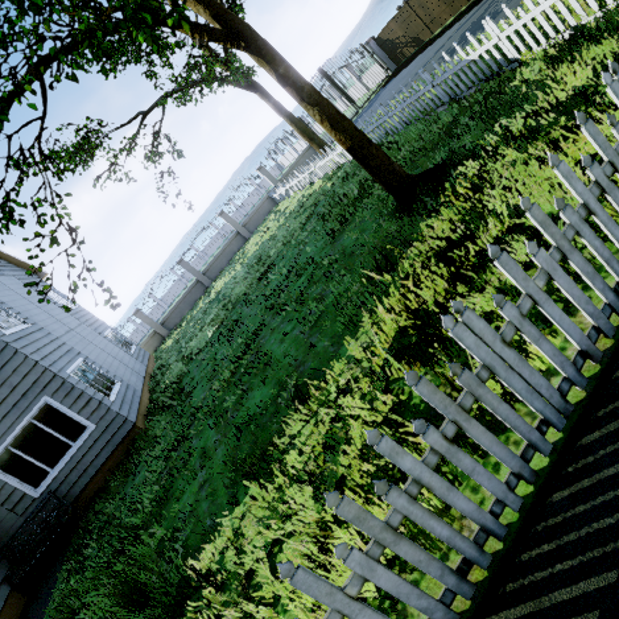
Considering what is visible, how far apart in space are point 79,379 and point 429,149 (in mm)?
10337

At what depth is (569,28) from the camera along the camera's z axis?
6335mm

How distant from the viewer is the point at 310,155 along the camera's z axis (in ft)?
78.6

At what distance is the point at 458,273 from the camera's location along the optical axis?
14.4 ft

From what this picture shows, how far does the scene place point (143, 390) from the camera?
1450 centimetres

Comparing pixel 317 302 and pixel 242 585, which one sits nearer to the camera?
pixel 242 585

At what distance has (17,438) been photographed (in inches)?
413

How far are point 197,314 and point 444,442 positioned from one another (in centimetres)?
1730

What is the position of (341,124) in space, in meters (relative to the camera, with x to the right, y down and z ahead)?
(0.50, -2.91, 6.37)

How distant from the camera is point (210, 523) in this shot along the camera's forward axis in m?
5.35

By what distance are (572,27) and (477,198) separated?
14.0 feet

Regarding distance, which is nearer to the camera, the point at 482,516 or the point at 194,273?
the point at 482,516

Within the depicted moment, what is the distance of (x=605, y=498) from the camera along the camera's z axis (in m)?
2.26

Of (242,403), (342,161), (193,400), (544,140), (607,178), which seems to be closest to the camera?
(607,178)

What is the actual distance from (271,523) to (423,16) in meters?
25.0

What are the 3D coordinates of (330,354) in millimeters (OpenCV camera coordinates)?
(276, 548, 5444)

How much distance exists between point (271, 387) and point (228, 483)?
146 centimetres

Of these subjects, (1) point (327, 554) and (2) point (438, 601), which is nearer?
(2) point (438, 601)

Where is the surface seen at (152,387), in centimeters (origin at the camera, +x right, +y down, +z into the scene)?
(-531, 257, 1481)

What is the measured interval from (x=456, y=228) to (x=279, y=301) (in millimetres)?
4964

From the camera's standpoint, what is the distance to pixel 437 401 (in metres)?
2.36

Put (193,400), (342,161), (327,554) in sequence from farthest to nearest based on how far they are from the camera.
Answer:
(342,161)
(193,400)
(327,554)

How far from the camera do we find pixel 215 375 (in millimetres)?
9616
